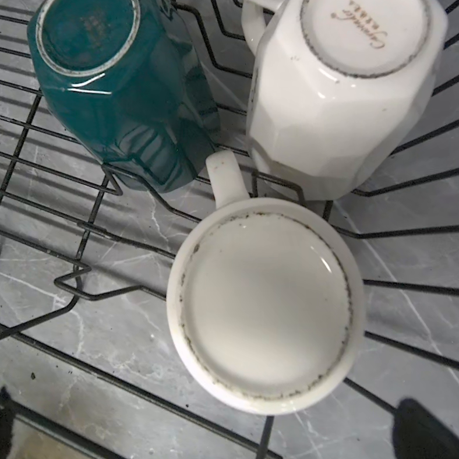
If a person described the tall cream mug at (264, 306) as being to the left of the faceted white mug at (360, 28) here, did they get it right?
Yes.
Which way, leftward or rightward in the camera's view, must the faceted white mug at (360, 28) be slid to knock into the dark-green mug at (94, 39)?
Leftward.
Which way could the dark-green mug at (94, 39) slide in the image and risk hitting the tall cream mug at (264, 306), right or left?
Right.
